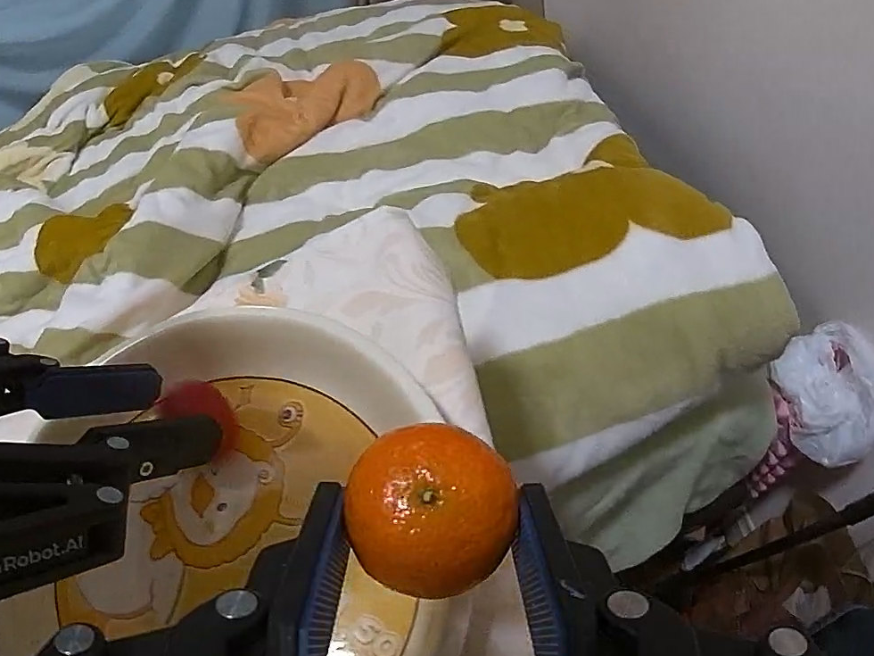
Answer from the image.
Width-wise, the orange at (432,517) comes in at 34 mm.
